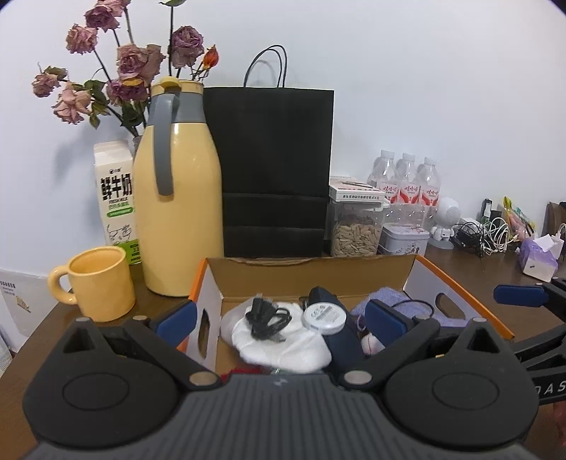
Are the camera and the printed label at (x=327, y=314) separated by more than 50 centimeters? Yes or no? no
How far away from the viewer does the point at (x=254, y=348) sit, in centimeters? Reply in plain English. The point at (x=254, y=348) sits 20.9 centimeters from the camera.
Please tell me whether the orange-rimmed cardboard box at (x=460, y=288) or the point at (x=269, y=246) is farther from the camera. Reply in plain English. Checking the orange-rimmed cardboard box at (x=460, y=288) against the point at (x=269, y=246), the farther from the camera turns out to be the point at (x=269, y=246).
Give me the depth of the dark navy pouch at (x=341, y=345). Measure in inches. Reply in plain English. The estimated depth of the dark navy pouch at (x=341, y=345) from the camera is 8.5 inches.
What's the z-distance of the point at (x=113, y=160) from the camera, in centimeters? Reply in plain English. From the viewpoint of this photo, the point at (x=113, y=160) is 37.7 centimeters away.
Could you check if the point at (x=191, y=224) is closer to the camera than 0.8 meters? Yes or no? yes
